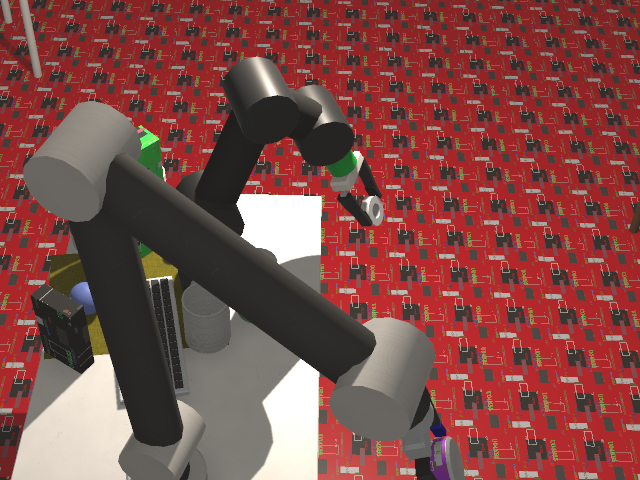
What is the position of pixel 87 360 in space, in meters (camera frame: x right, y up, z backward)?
(-0.446, -0.231, -2.028)

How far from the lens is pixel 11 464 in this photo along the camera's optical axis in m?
2.711

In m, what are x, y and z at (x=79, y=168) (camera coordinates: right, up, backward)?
(-0.292, 0.087, -1.286)

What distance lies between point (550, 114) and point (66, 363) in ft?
7.495

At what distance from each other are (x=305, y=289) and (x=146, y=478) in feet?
2.002

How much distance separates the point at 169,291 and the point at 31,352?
3.161 feet

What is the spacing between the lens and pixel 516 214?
341.4 cm

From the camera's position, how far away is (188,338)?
206.9cm

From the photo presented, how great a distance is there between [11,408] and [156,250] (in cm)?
167.3

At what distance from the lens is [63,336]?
6.477 feet

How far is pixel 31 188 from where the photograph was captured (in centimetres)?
134.1

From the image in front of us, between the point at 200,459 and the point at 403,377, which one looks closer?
the point at 403,377

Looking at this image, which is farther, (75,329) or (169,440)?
(75,329)

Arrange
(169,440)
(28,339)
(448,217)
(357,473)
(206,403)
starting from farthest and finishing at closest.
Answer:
(448,217) → (28,339) → (357,473) → (206,403) → (169,440)

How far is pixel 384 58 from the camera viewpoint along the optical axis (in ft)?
13.075

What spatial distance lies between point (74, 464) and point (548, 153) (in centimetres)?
223.6

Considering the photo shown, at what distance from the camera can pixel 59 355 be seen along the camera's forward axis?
203.7cm

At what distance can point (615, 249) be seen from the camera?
3317 mm

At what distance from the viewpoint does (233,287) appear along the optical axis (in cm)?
131.8

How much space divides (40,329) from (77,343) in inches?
3.71

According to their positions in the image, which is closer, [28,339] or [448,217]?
[28,339]

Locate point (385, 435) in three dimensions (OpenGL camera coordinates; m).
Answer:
(0.083, -0.246, -1.333)

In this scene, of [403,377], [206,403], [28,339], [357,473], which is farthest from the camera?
[28,339]
